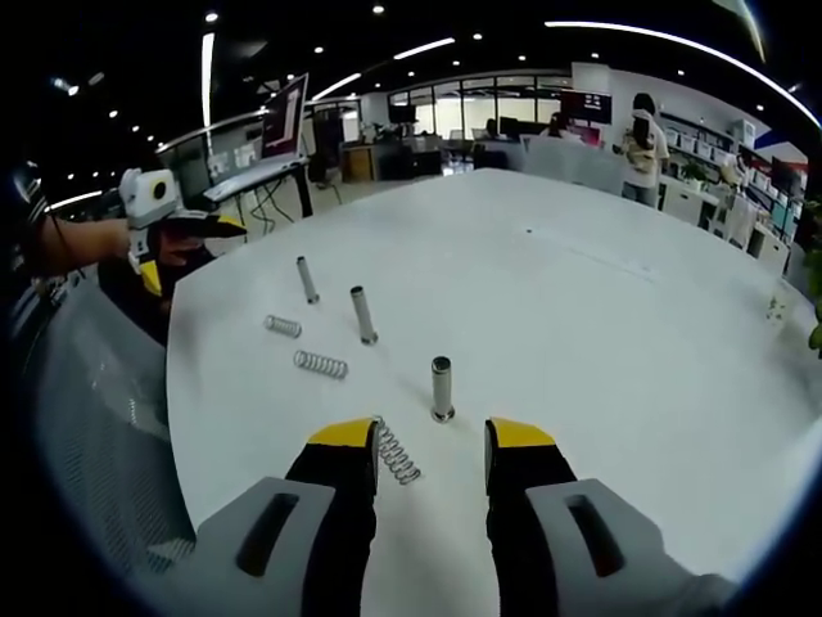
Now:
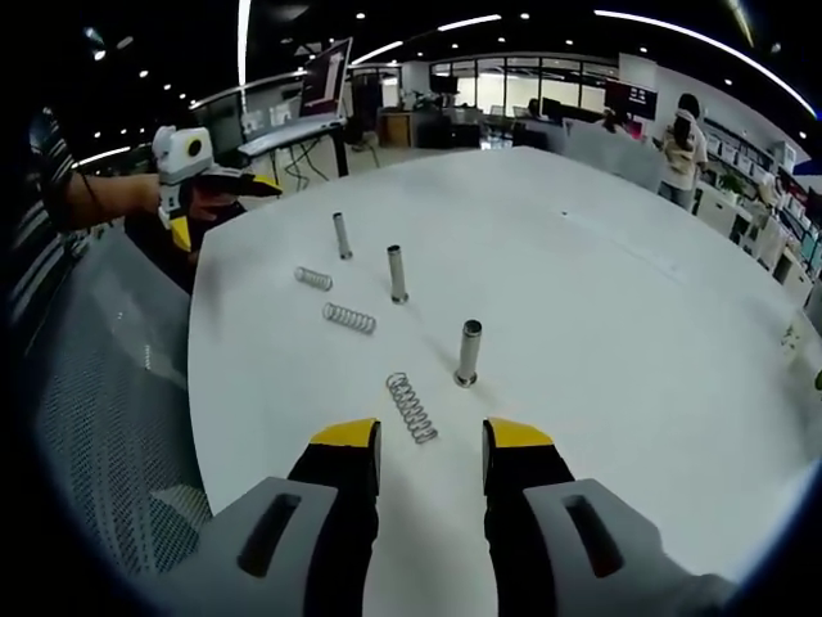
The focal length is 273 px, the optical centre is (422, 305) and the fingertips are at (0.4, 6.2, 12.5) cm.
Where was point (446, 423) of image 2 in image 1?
[428, 460]
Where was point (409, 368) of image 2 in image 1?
[384, 410]
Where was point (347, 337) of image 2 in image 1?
[320, 383]
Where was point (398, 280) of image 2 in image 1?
[365, 322]
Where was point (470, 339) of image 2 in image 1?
[441, 376]
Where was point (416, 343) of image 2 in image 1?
[389, 384]
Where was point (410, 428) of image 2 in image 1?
[392, 470]
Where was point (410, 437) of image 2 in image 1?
[394, 479]
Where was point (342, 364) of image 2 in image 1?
[317, 411]
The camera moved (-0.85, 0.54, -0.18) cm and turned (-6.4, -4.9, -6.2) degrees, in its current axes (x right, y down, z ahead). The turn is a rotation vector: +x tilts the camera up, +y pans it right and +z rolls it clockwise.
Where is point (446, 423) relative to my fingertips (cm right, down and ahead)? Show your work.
Same point in image 1: (428, 460)
Lens distortion: too large to triangulate
Estimated depth ≈ 16.9 cm
Right of the camera ≈ 1.6 cm
Down from the camera ≈ 7.9 cm
From the fingertips = (right, down, depth) - fingertips = (1.6, 7.9, 16.9) - (0.4, 6.2, 12.5) = (1.2, 1.7, 4.4) cm
Is that point where the fingertips would close? no
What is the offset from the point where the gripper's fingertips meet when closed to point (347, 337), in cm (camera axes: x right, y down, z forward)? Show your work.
Same point in image 1: (320, 383)
Lens distortion: small
Corrected for the turn = (320, 383) rotated by (6.4, 4.9, 6.2) degrees = (342, 340)
Disparity in x = 342 - 347 = -5 px, too small to triangulate
Estimated depth ≈ 23.1 cm
Right of the camera ≈ -6.6 cm
Down from the camera ≈ 2.8 cm
From the fingertips = (right, down, depth) - fingertips = (-6.6, 2.8, 23.1) - (0.4, 6.2, 12.5) = (-7.0, -3.4, 10.6) cm
Is that point where the fingertips would close? no
